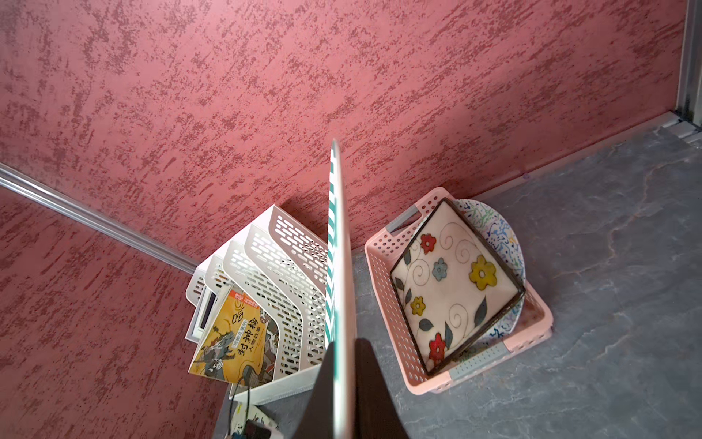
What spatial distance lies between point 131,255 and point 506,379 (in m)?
0.983

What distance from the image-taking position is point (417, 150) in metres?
0.498

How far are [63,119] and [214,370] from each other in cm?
56.4

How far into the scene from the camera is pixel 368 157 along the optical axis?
51.4 cm

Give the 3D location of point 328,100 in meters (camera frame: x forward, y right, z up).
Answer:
(0.434, -0.032, 0.188)

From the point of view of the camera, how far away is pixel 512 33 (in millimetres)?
352

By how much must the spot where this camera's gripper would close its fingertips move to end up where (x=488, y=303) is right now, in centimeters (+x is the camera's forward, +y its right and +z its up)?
(25.4, 20.1, -6.7)

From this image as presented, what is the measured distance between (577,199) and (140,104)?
79.1 centimetres

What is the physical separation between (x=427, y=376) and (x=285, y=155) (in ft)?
1.532

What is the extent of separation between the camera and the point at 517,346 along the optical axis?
305 millimetres

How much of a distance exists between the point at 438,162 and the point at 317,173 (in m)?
0.259

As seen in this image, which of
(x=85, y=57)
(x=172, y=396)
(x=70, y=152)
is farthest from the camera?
(x=172, y=396)

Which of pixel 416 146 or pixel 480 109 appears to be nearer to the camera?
pixel 480 109

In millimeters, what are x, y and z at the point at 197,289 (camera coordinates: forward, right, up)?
(646, -392, -182)

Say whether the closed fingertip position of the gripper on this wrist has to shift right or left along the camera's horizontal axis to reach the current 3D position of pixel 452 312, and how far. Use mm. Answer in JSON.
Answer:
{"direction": "right", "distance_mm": 173}

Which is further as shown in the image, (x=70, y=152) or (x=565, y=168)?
(x=70, y=152)

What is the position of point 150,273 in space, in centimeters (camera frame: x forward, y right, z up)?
(77.7, -61.9, -17.3)

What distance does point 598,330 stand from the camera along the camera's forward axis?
31.9 cm

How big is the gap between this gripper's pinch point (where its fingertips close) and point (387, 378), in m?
0.444

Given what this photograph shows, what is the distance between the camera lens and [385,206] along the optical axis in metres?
0.616

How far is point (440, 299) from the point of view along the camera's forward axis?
1.407ft

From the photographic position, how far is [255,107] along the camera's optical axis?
1.477 feet

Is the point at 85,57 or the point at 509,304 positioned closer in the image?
the point at 509,304

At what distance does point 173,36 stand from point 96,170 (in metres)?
0.427

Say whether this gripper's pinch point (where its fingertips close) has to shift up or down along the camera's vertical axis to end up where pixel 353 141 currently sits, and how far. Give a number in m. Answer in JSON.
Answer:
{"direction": "up", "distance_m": 0.187}

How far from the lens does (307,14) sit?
1.144 ft

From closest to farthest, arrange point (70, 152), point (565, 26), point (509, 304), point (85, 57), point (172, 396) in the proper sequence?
point (509, 304) → point (565, 26) → point (85, 57) → point (70, 152) → point (172, 396)
